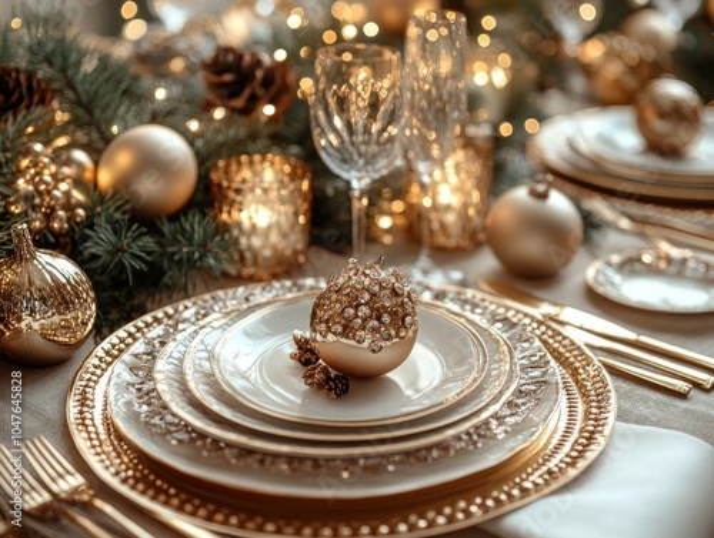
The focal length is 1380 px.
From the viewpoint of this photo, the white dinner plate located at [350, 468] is 0.782 m away.
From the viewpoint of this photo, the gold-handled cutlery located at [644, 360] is 0.963 m away.
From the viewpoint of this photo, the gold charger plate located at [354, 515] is 0.765 m away.
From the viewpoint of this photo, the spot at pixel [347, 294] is 0.850 m away.
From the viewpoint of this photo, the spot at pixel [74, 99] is 1.228 m away.
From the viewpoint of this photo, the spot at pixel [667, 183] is 1.250 m away.
